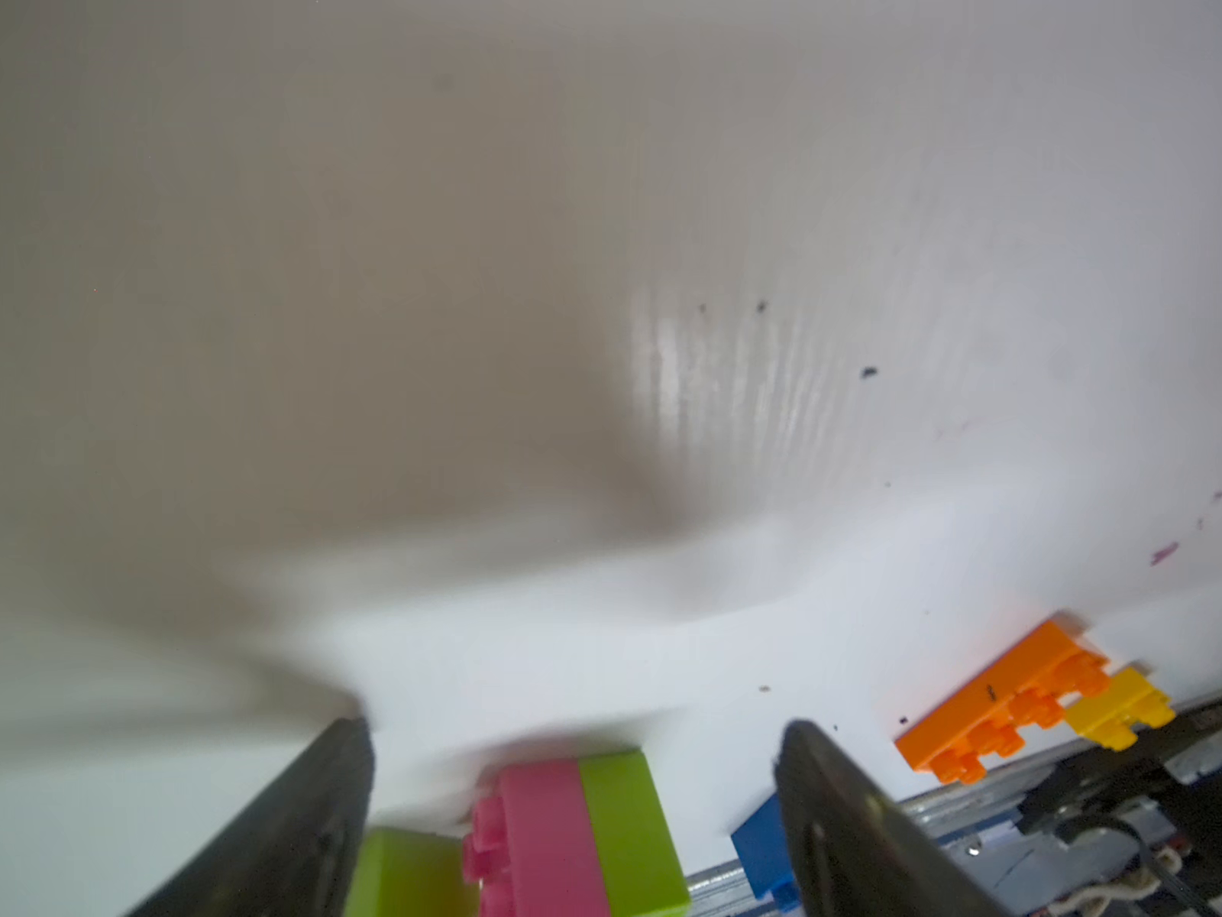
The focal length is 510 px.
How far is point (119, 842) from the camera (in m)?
0.099
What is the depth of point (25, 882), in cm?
9.9
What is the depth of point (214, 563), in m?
0.070
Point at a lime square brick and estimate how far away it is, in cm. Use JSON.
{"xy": [646, 886], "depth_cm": 11.1}
